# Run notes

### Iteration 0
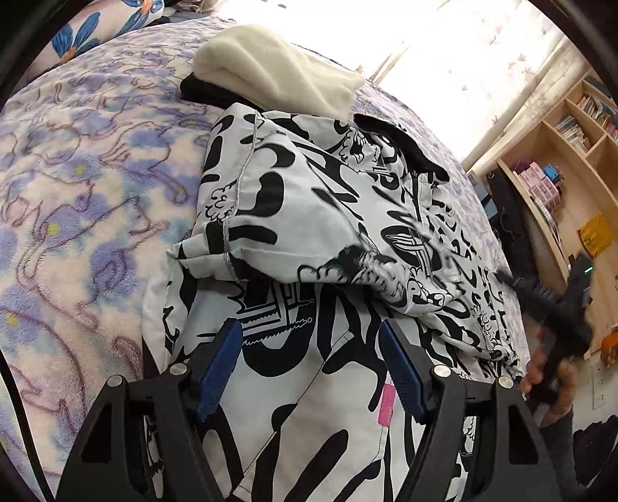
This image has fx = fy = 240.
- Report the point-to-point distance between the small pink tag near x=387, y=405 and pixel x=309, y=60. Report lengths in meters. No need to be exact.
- The Euclidean distance from the small pink tag near x=387, y=405 to pixel x=309, y=60 measures 0.60 m.
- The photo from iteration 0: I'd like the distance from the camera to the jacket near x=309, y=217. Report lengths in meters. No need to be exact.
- The distance between the lens and the jacket near x=309, y=217 is 0.15 m.
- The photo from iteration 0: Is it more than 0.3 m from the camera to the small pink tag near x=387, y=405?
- no

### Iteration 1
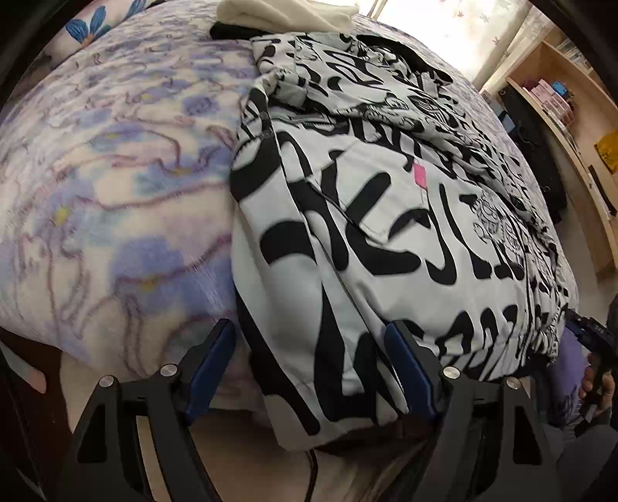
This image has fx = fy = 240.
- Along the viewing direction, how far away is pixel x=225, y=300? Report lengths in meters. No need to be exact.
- The estimated depth of pixel x=225, y=300 from the camera is 0.12 m.

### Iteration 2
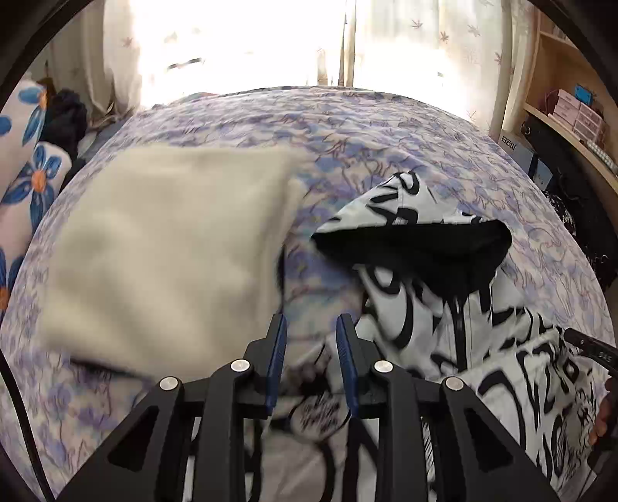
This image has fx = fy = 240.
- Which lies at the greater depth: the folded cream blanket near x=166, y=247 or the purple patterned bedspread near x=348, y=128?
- Of the folded cream blanket near x=166, y=247 and the purple patterned bedspread near x=348, y=128, the one sitting further away is the purple patterned bedspread.
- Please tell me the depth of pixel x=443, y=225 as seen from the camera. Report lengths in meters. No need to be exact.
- From the lens, pixel x=443, y=225 is about 0.25 m away.
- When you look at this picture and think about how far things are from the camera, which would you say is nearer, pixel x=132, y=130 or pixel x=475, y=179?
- Comparing how far pixel x=132, y=130 and pixel x=475, y=179 are from the camera, the nearer is pixel x=475, y=179.

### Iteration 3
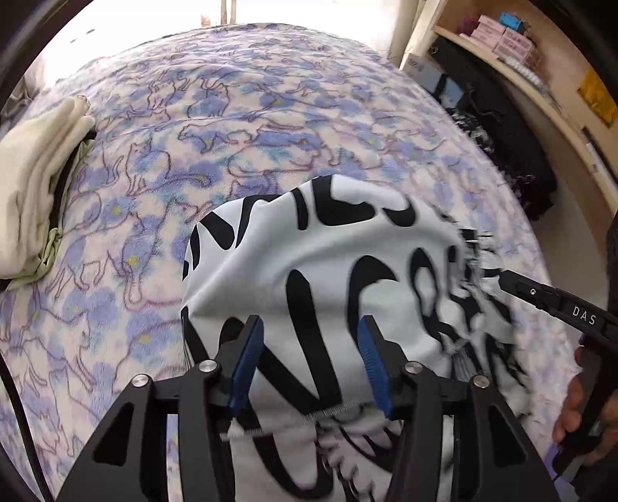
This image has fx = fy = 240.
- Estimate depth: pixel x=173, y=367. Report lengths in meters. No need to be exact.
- The estimated depth of pixel x=173, y=367 from the camera is 0.17 m.
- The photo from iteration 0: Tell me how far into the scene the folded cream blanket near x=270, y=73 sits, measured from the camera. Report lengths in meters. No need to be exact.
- The folded cream blanket near x=270, y=73 is at a depth of 0.27 m.
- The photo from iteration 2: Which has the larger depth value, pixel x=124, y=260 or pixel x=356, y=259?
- From the camera's viewpoint, the farther of pixel x=124, y=260 and pixel x=356, y=259 is pixel x=356, y=259.
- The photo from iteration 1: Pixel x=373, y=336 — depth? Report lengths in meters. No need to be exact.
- The image puts pixel x=373, y=336 at a depth of 0.12 m.
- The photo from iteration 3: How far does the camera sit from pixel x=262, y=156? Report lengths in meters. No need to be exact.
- The distance from the camera to pixel x=262, y=156 is 0.28 m.
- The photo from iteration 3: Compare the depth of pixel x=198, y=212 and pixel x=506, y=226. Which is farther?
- In terms of distance to the camera, between pixel x=198, y=212 and pixel x=506, y=226 the larger belongs to pixel x=506, y=226.
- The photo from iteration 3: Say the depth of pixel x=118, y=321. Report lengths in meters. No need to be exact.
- Seen from the camera, pixel x=118, y=321 lies at a depth of 0.17 m.
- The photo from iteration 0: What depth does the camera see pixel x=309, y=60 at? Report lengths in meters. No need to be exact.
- From the lens, pixel x=309, y=60 is about 0.38 m away.
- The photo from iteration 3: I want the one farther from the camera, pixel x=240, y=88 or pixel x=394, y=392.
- Measured from the camera, the farther of pixel x=240, y=88 and pixel x=394, y=392 is pixel x=240, y=88.
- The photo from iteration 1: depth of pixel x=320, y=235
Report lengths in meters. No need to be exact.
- The distance from the camera to pixel x=320, y=235 is 0.13 m.
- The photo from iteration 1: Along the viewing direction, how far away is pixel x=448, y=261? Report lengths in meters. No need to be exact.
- Seen from the camera, pixel x=448, y=261 lies at a depth of 0.16 m.
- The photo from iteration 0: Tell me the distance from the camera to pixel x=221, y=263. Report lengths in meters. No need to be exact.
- Pixel x=221, y=263 lies at roughly 0.14 m from the camera.
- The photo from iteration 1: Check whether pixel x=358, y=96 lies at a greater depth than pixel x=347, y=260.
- yes
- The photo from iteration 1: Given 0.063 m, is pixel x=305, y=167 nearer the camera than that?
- no
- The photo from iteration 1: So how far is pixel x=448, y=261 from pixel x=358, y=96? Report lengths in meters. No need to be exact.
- The actual distance between pixel x=448, y=261 and pixel x=358, y=96 is close to 0.24 m.
